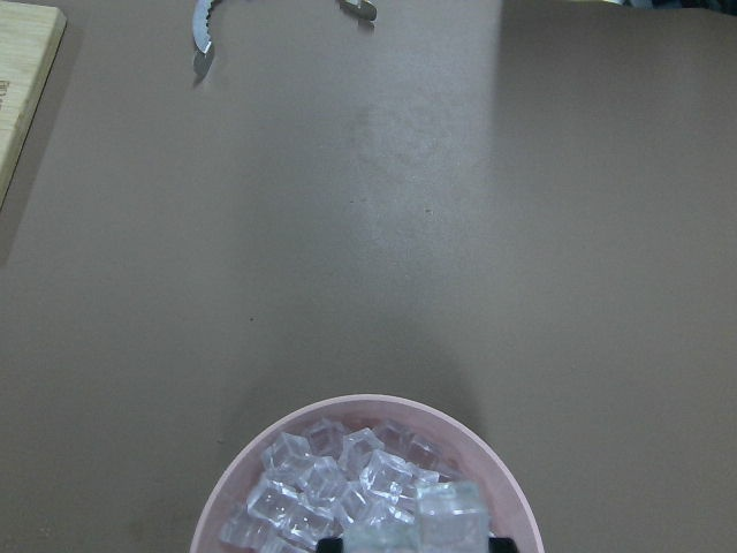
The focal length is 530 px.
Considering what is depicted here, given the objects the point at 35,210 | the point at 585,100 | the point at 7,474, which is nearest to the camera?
the point at 7,474

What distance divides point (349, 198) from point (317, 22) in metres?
0.185

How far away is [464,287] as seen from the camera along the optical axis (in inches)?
17.27

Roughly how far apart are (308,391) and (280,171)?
0.625 ft

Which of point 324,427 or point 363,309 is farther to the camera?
point 363,309

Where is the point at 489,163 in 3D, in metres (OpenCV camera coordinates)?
(0.106, -0.099, 0.470)

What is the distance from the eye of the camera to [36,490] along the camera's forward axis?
0.389 metres

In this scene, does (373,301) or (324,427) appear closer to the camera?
(324,427)

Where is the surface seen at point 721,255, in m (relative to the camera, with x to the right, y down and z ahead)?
(0.297, -0.017, 0.449)

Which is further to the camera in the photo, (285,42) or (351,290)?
(285,42)

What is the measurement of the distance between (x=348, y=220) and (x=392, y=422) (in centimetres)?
17.8

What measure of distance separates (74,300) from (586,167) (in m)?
0.447

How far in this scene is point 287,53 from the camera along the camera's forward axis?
0.498 meters

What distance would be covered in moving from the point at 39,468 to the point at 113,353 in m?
0.096

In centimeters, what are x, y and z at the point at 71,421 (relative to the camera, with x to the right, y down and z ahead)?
(-22.6, 11.1, 40.4)

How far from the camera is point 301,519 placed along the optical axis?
0.322 meters

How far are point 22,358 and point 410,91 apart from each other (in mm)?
395

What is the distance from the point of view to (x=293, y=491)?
1.063 feet

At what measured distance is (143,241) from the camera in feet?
1.459

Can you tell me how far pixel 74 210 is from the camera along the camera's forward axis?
45.1 centimetres

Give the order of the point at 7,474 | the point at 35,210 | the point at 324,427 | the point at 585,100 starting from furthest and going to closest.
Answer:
the point at 585,100, the point at 35,210, the point at 7,474, the point at 324,427

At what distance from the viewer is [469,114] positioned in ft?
1.585

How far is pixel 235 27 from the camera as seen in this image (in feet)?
1.659
